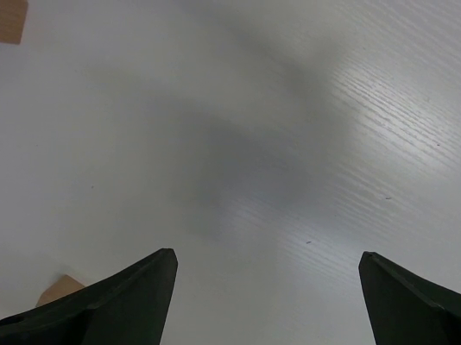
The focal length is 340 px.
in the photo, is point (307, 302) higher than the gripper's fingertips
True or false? False.
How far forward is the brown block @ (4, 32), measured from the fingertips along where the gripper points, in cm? 16.0 cm.
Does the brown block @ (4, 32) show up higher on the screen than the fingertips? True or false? True.
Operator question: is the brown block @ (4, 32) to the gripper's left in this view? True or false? true
